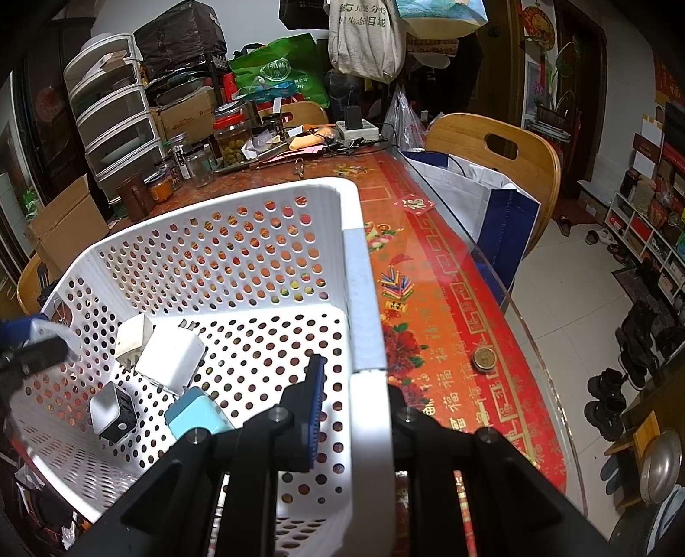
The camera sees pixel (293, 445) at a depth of 3 inches.
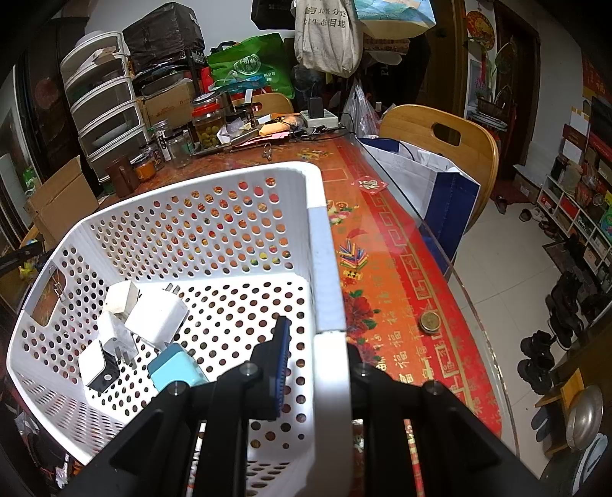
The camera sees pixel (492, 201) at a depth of 63 inches.
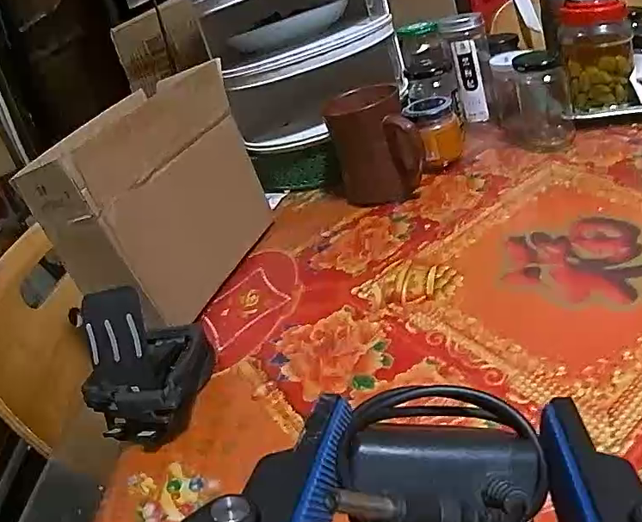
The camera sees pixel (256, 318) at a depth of 19 inches.
